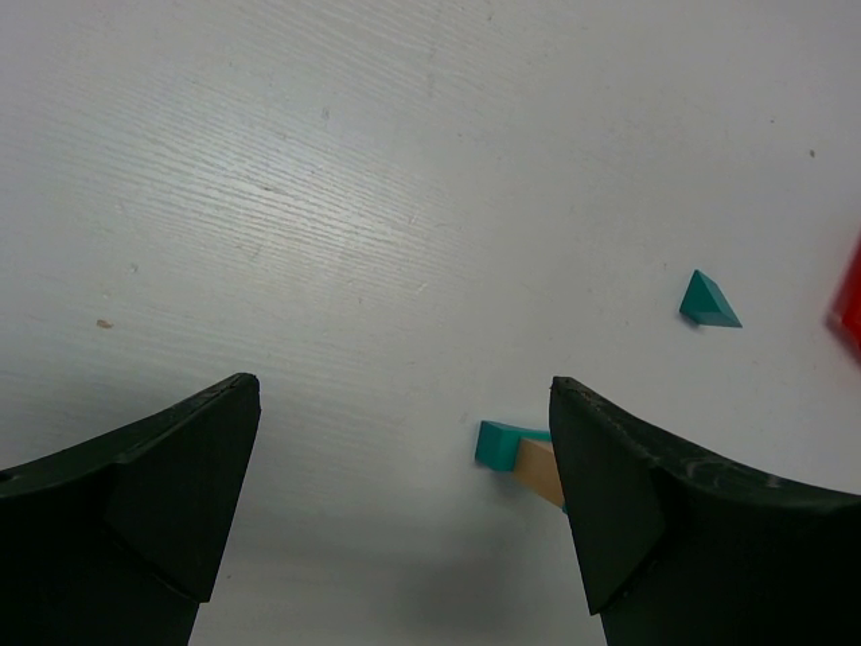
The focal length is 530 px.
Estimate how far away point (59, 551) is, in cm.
7.0
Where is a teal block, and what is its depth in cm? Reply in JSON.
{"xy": [704, 303], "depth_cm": 37.3}
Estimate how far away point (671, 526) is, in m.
0.076
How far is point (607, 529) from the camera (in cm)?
10.2
